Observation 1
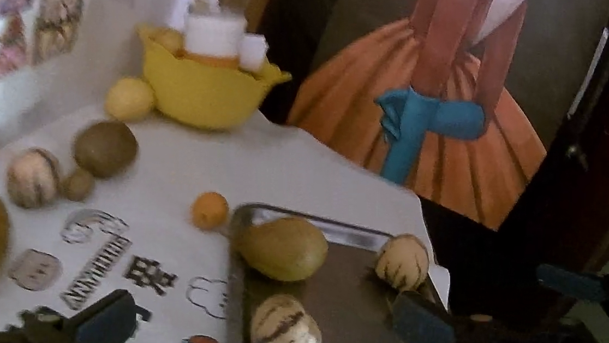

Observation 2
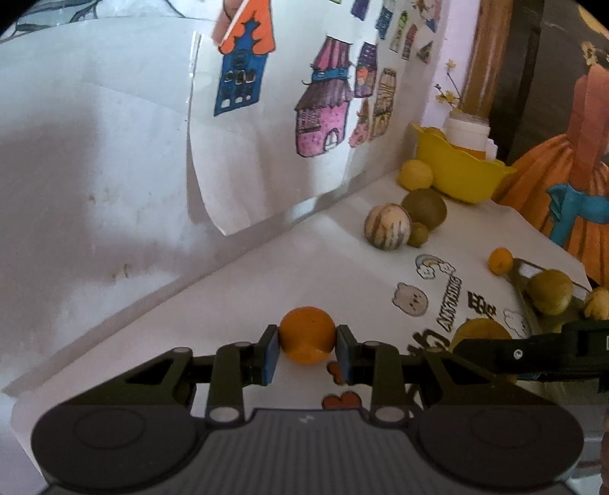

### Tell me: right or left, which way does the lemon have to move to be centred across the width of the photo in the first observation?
Right.

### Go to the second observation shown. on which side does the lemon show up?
Right.

